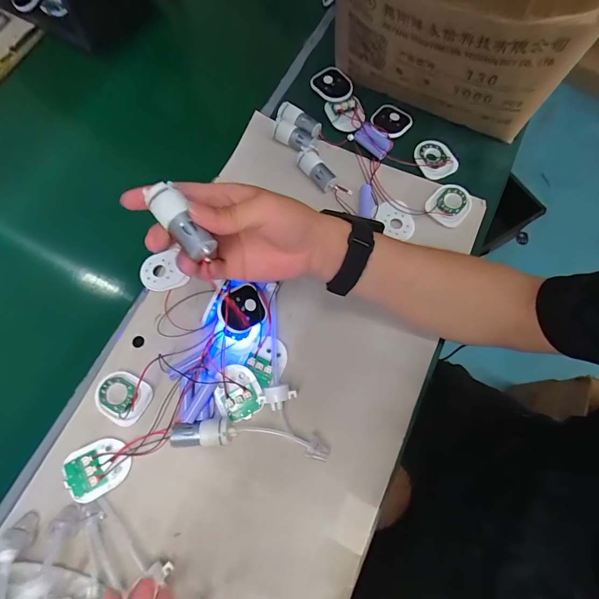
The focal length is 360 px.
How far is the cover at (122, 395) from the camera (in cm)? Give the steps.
Edges: (101, 380), (143, 412)
Physical size ≈ 5.6 cm
Size in pixels = √((143 - 101)² + (412 - 380)²) = 53 px
Distance = focal length · physical size / size in pixels = 360 · 5.6 / 53 = 38.0 cm
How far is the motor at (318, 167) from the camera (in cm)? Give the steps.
Edges: (299, 151), (332, 188)
Physical size ≈ 6.2 cm
Size in pixels = √((332 - 299)² + (188 - 151)²) = 50 px
Distance = focal length · physical size / size in pixels = 360 · 6.2 / 50 = 44.6 cm
